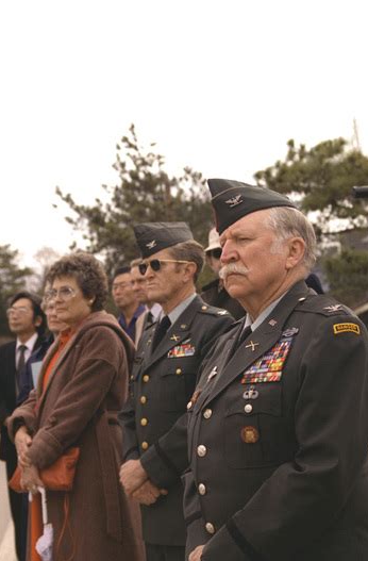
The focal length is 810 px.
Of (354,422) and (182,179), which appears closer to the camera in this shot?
(354,422)

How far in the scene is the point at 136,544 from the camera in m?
4.31

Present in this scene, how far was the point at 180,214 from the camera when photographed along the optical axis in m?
25.3

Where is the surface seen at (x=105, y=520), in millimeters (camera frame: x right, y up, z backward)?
(-406, -1244, -4209)

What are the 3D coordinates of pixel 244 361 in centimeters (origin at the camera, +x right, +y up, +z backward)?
(19, -25, -253)

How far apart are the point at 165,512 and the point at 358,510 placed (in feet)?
4.68

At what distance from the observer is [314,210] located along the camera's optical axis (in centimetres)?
1214

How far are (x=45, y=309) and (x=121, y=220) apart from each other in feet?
65.0

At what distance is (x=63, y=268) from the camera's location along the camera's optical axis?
4.73m

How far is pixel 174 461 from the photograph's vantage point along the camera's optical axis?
3477mm

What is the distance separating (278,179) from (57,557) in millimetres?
9025

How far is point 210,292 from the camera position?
4.88 m

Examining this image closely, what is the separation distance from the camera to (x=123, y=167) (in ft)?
84.2

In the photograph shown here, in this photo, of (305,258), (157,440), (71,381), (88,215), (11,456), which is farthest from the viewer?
(88,215)

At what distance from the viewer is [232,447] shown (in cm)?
241

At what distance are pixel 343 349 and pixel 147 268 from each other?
6.31 feet

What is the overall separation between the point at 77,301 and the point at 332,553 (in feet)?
8.79

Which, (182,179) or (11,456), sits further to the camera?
(182,179)

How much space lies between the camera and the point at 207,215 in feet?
84.3

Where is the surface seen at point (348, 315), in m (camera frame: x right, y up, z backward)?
(0.49, -0.10, -2.40)

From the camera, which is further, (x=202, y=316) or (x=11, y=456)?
(x=11, y=456)

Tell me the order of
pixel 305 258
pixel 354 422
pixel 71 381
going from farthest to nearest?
pixel 71 381 → pixel 305 258 → pixel 354 422

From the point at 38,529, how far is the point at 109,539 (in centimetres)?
56
